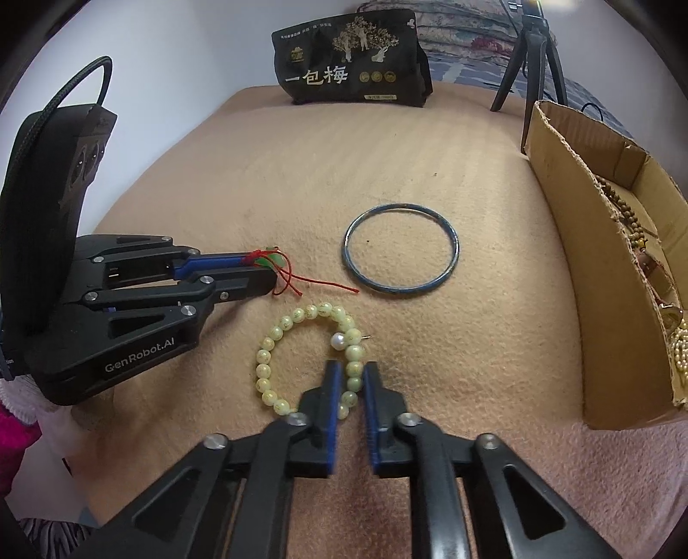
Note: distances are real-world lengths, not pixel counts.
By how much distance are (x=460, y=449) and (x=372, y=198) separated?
0.543ft

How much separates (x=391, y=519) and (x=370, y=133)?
0.31 meters

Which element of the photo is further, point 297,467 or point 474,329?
point 474,329

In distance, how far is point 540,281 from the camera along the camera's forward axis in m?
0.12

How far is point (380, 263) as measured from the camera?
0.487ft

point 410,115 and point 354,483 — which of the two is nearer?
point 354,483

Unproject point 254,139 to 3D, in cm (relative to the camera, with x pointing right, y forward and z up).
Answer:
(-12.1, 28.9, 21.2)

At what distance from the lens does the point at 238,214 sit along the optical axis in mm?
202

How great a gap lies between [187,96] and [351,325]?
1.987 feet

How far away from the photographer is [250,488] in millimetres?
48

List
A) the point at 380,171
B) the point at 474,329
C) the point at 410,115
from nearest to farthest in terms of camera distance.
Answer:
the point at 474,329
the point at 380,171
the point at 410,115

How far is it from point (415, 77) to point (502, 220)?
0.804 ft

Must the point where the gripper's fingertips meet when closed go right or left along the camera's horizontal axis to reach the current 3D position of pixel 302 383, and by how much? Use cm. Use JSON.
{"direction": "left", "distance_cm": 2.2}

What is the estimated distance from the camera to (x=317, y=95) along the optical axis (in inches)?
12.55

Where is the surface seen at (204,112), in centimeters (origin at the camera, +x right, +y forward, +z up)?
(-31.7, 41.8, 41.8)

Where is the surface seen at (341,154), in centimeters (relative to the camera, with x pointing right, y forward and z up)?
(-0.4, 22.2, 13.5)

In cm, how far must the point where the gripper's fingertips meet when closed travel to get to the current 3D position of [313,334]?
2.6

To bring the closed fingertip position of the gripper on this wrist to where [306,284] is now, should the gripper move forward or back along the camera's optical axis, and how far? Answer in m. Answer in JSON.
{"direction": "forward", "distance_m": 0.021}

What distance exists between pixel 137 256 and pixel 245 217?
10.0 cm

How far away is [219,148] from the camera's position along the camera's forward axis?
11.96 inches

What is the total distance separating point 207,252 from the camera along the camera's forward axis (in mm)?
186

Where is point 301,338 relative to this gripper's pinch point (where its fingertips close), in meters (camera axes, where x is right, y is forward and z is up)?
(-0.024, 0.005, 0.016)

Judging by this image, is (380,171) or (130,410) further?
(380,171)

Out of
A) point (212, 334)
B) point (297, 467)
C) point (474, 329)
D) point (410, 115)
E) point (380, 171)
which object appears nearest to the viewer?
point (297, 467)

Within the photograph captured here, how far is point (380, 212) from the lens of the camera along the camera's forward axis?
17.1cm

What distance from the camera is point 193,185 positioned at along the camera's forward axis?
25.7 centimetres

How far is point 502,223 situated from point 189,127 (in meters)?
0.60
